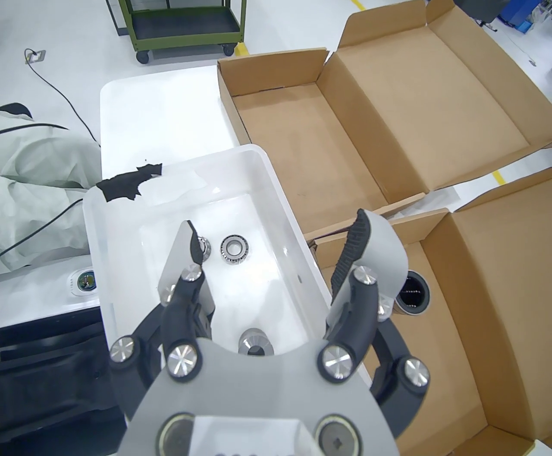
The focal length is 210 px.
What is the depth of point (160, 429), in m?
0.04
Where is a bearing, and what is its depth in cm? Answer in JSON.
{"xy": [233, 249], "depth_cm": 28.5}
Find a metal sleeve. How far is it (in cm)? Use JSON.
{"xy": [256, 340], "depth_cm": 21.2}
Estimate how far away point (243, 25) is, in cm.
113.3
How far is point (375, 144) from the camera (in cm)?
33.1
